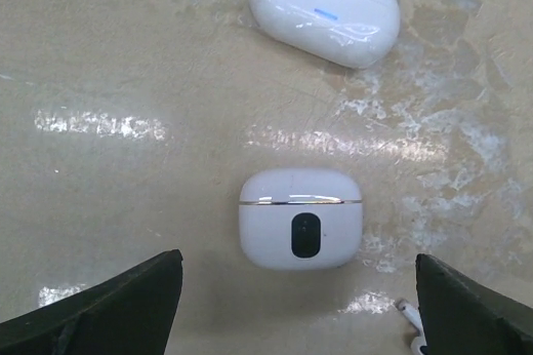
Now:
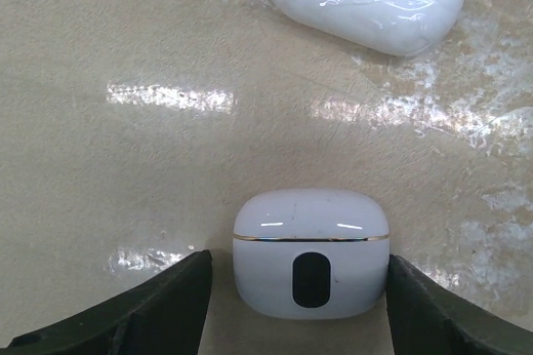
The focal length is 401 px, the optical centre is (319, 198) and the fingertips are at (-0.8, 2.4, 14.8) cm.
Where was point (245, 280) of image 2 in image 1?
[250, 238]
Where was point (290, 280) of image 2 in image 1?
[289, 235]
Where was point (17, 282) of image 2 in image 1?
[21, 257]
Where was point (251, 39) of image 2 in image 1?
[238, 52]
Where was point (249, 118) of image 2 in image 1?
[236, 114]
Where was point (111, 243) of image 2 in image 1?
[113, 219]
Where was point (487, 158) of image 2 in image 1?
[419, 147]
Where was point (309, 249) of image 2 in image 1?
[304, 210]
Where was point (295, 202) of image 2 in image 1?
[292, 174]
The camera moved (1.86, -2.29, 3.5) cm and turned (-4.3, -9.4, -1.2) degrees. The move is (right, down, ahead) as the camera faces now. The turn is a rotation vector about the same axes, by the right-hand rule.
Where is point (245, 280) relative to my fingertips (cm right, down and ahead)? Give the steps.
In image 1: (250, 238)
Lens distortion: small
Corrected for the turn = (250, 238) rotated by (4.3, 9.4, 1.2) degrees = (316, 207)
Shift in y = 207 - 280 = -73 px
Pixels from centre = 207 - 198 = 9 px
Depth = (focal length * move down - pixels from centre * move ahead) / shift = (401 * (-2.29) - 9 * 3.5) / (-73) = (-918.29 - 31.5) / (-73) = -949.79 / (-73) = 13.0 cm
Right of the camera = (x - centre x) * depth / focal length = (245 - 319) * 13.0 / 401 = -2.4 cm
Down from the camera = (y - centre y) * depth / focal length = (280 - 198) * 13.0 / 401 = 2.7 cm
Offset = (right, down, depth) - fingertips = (-2.4, 2.7, 13.0) - (-0.8, 2.4, 14.8) = (-1.6, 0.3, -1.8) cm
If I closed now, would that point be between the fingertips? maybe
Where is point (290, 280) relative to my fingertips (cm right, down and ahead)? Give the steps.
In image 1: (289, 235)
Lens distortion: small
Corrected for the turn = (289, 235) rotated by (4.3, 9.4, 1.2) degrees = (355, 205)
Shift in y = 205 - 280 = -75 px
Pixels from centre = 205 - 198 = 7 px
Depth = (focal length * move down - pixels from centre * move ahead) / shift = (401 * (-2.29) - 7 * 3.5) / (-75) = (-918.29 - 24.5) / (-75) = -942.79 / (-75) = 12.6 cm
Right of the camera = (x - centre x) * depth / focal length = (290 - 319) * 12.6 / 401 = -0.9 cm
Down from the camera = (y - centre y) * depth / focal length = (280 - 198) * 12.6 / 401 = 2.6 cm
Offset = (right, down, depth) - fingertips = (-0.9, 2.6, 12.6) - (-0.8, 2.4, 14.8) = (-0.1, 0.2, -2.2) cm
If I closed now, would that point be between the fingertips? maybe
